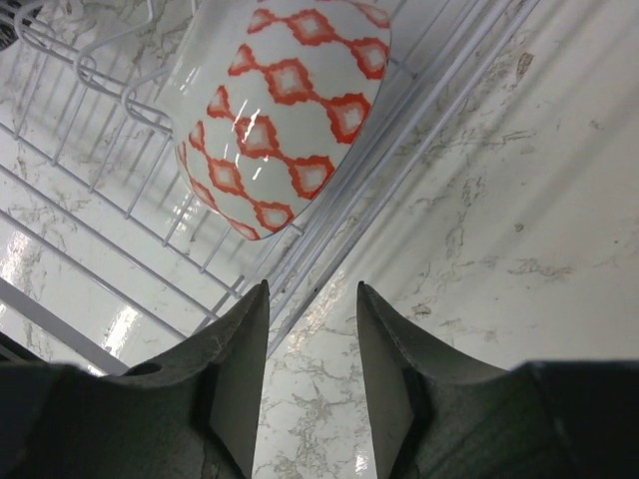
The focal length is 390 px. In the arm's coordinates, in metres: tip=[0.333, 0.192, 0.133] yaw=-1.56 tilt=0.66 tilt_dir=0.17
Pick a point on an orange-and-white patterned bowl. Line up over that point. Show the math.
Orange-and-white patterned bowl: at (267, 95)
Spot straight below the gripper: (336, 234)
Offset right in the image ≈ -0.012 m
Offset up in the image ≈ 0.071 m
Image right, in the arm's axes = (cos(yaw), sin(yaw)) = (cos(-1.56), sin(-1.56)) = (0.011, -1.000)
Image up, in the arm's axes = (-sin(yaw), cos(yaw)) = (1.000, 0.011)
Move = offset right * image right + offset up * image up = -0.012 * (0.011, -1.000) + 0.071 * (1.000, 0.011) = (0.071, 0.013) m
Target = tip + move = (0.333, 0.192) + (0.071, 0.013) = (0.404, 0.205) m
Distance to move = sqrt(0.071^2 + 0.013^2) = 0.072 m
Lined up before moving (within 0.02 m)? 0.072 >= 0.02, so no
